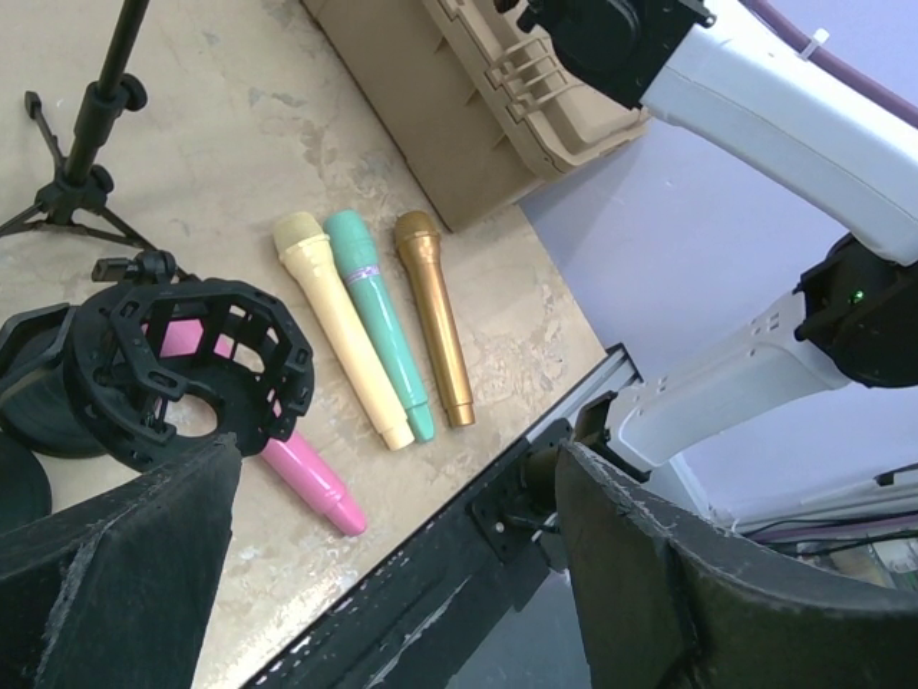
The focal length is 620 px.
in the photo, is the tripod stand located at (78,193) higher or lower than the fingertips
higher
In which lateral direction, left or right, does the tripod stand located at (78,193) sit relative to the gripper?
left
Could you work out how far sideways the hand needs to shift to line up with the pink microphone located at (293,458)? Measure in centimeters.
left 9.8 centimetres
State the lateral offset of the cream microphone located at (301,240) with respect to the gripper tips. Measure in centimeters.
left 10.6 centimetres
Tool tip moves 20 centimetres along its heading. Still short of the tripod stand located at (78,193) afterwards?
yes
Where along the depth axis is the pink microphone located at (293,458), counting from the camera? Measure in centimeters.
47.8 centimetres
